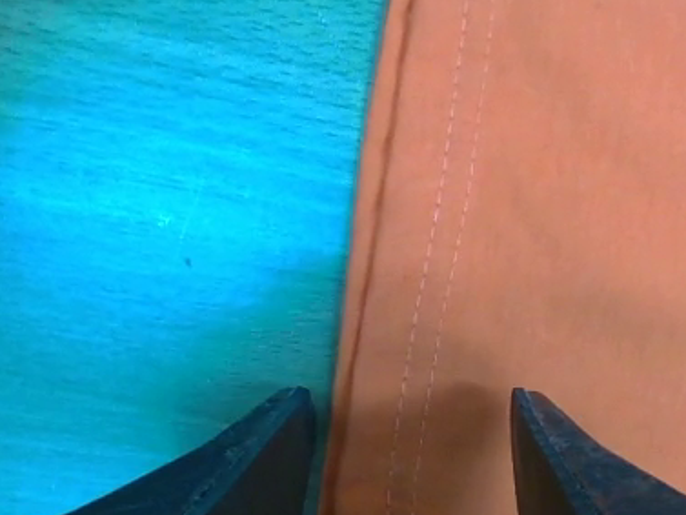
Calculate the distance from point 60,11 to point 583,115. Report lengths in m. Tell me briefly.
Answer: The vector from point 60,11 to point 583,115 has a length of 0.112 m.
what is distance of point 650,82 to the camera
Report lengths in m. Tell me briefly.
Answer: Point 650,82 has a depth from the camera of 0.162 m.
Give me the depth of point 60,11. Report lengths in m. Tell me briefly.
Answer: In camera coordinates, point 60,11 has a depth of 0.156 m.
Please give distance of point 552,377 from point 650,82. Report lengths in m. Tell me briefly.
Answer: The estimated distance from point 650,82 to point 552,377 is 0.072 m.
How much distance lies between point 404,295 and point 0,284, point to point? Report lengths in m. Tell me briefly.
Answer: The vector from point 404,295 to point 0,284 has a length of 0.081 m.
